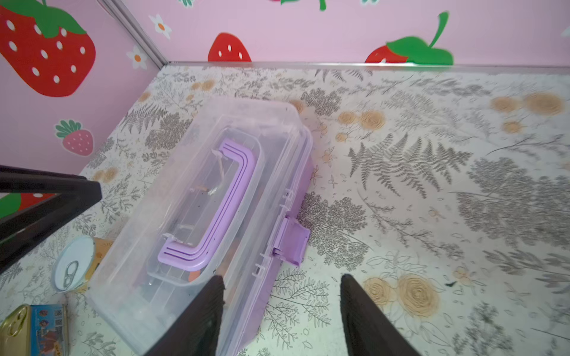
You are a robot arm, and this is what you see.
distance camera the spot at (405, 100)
Roughly 335 mm from the viewpoint.
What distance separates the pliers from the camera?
I don't see the pliers anywhere in the frame.
